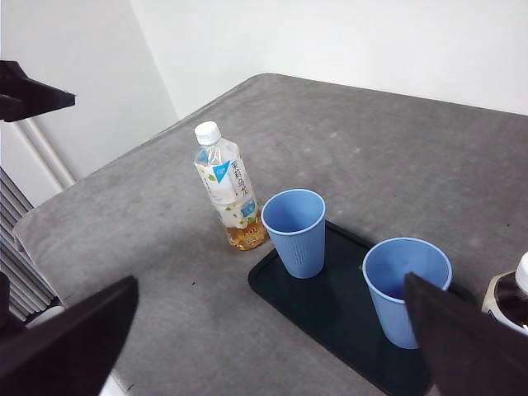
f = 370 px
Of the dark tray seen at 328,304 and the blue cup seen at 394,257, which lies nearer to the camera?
blue cup
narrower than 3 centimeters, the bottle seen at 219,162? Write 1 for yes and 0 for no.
0
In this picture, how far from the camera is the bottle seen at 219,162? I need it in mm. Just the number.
472
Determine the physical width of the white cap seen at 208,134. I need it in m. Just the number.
0.029
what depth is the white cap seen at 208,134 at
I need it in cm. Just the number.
46.3
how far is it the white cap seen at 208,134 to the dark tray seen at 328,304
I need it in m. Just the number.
0.264
